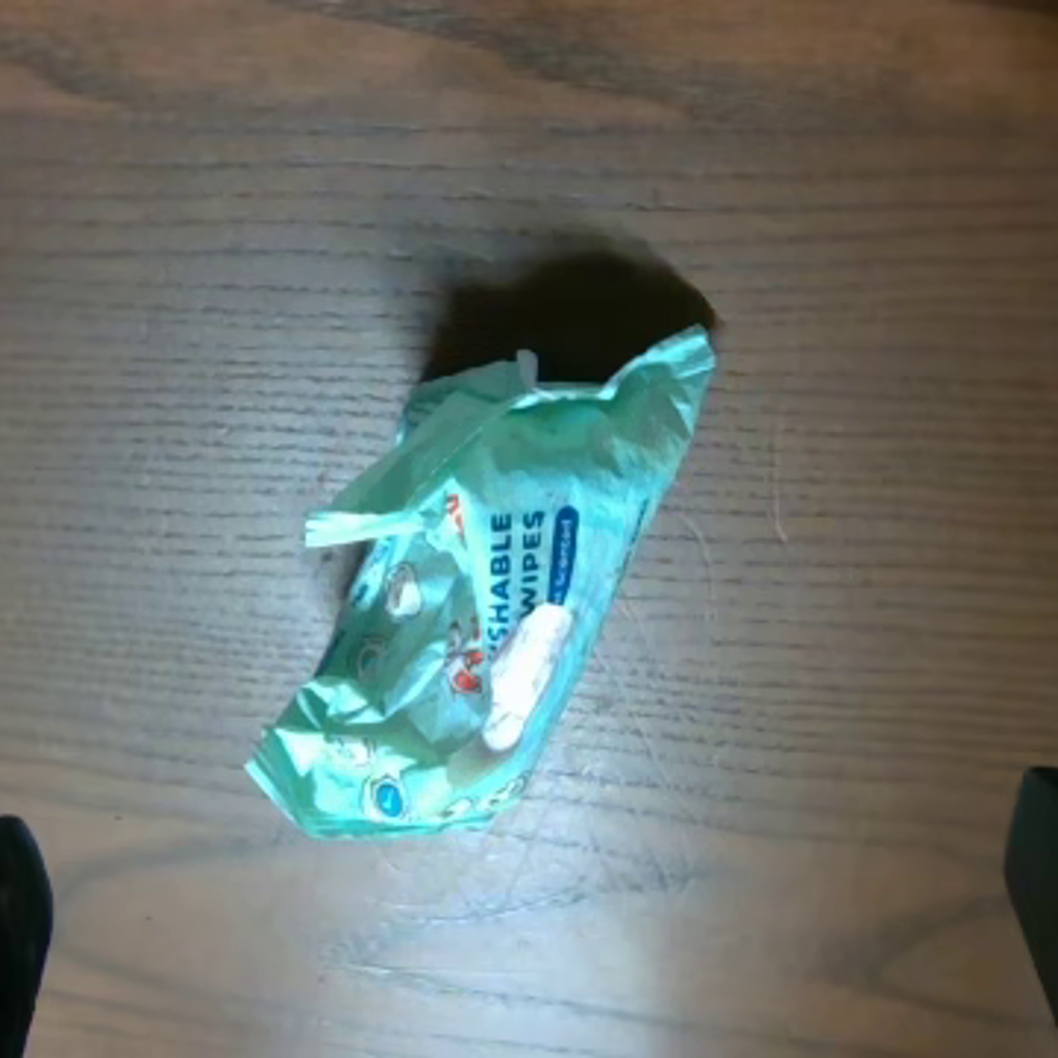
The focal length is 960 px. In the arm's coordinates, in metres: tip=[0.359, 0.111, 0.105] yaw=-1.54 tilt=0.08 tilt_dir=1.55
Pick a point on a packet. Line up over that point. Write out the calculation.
Packet: at (483, 592)
Where the gripper would land: (532, 561)
Offset right in the picture ≈ -0.008 m
Offset up in the picture ≈ -0.005 m
Picture right, in the arm's axes = (cos(yaw), sin(yaw)) = (cos(-1.54), sin(-1.54)) = (0.031, -1.000)
Picture up, in the arm's axes = (-sin(yaw), cos(yaw)) = (1.000, 0.031)
Move = offset right × picture right + offset up × picture up = -0.008 × (0.031, -1.000) + (-0.005) × (1.000, 0.031) = (-0.005, 0.008) m
Target = tip + move = (0.359, 0.111) + (-0.005, 0.008) = (0.354, 0.119) m
Length of the move = √((-0.005)² + 0.008²) = 0.009 m
Lined up to begin with (within 0.02 m)? 0.009 < 0.02, so yes
